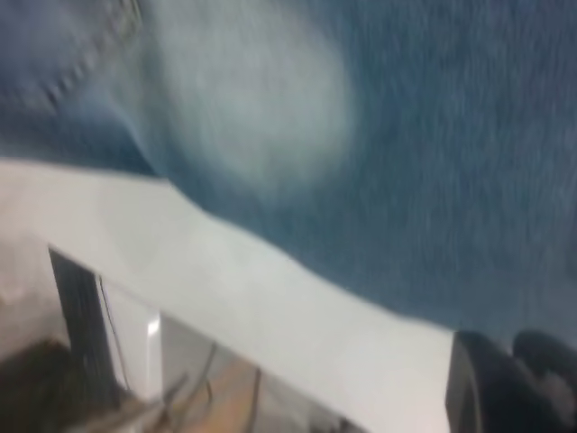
Okay, how far behind the spot at pixel (550, 407) does the spot at pixel (314, 380) sit, in centimeters? Answer: about 19.0cm
Need depth of the spot at pixel (285, 364) from the camera. I need it in centimeters. Answer: about 31.1cm
Is the spot at pixel (381, 221) located more distant from the camera compared to the spot at pixel (554, 143)? Write 1 for yes and 0 for no. Answer: 1
